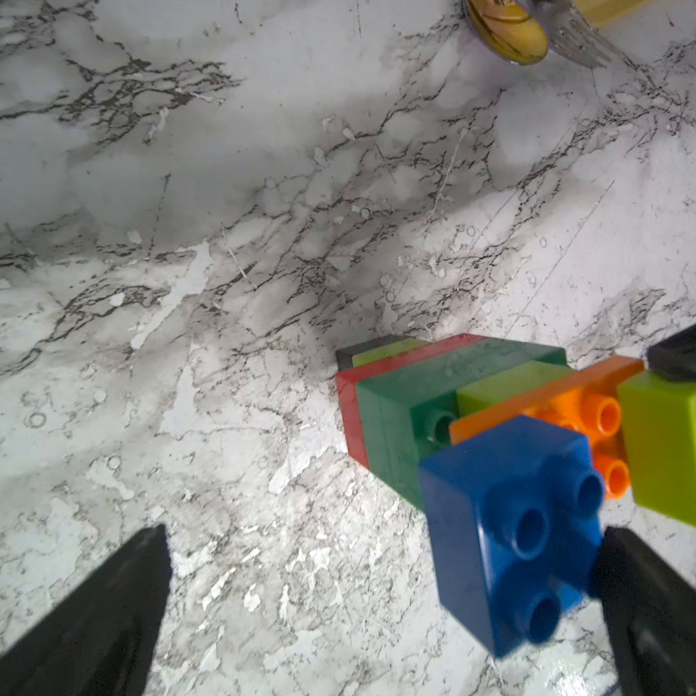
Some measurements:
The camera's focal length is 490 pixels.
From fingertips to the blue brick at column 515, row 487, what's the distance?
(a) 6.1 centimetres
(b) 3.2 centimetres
b
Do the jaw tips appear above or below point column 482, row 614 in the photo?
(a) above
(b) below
a
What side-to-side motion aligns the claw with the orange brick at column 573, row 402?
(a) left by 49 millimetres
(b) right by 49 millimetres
b
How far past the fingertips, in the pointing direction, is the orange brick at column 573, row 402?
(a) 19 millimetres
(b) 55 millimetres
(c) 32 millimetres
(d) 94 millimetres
c
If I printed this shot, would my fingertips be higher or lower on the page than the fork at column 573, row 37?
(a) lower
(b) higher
a
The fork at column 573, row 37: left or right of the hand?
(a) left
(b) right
b
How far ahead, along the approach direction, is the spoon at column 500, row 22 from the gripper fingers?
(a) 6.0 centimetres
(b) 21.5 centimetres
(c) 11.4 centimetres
b
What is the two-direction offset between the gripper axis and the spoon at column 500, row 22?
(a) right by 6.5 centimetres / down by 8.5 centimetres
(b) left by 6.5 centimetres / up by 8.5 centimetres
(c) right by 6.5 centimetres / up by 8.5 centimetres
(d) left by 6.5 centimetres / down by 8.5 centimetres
c
